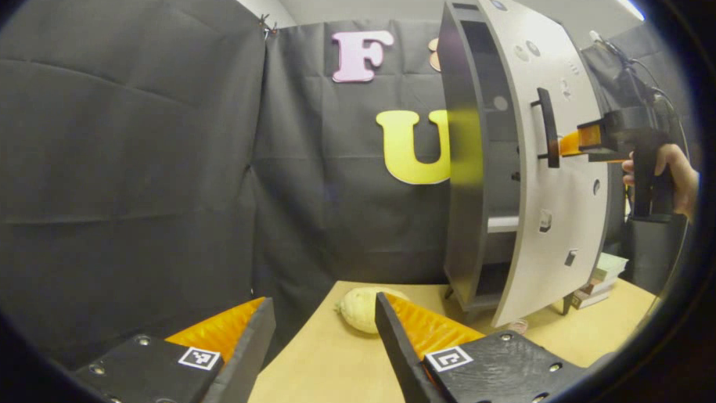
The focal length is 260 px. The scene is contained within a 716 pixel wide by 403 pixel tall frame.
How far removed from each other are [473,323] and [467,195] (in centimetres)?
43.2

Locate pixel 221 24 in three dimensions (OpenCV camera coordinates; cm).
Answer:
(-52.5, -79.3, 64.3)

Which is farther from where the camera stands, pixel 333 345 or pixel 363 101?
pixel 363 101

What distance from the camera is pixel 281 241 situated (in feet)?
3.36

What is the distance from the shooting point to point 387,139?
921mm

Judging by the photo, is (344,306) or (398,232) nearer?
(344,306)

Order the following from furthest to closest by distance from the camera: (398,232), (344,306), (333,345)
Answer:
(398,232) → (344,306) → (333,345)

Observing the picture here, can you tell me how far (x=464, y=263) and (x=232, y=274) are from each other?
0.81m

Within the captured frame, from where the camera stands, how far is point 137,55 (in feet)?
1.19

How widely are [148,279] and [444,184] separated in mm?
1062

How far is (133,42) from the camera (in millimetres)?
328

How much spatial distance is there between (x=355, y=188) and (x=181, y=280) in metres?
0.73

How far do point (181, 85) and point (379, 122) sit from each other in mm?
737

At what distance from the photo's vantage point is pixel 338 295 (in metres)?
0.88

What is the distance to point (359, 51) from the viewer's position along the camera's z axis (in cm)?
93.0

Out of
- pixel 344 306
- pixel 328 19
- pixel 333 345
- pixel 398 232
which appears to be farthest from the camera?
pixel 328 19

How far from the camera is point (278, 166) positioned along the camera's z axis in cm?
95.1

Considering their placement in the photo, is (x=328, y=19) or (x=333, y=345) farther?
(x=328, y=19)

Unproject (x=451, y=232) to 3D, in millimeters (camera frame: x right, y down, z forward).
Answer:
(297, 114, 750)

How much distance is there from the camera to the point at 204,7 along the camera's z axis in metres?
0.53

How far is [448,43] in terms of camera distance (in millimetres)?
564

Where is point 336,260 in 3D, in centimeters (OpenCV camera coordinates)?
(-8.3, 28.1, 102.2)

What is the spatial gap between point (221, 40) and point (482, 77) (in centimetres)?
101.2
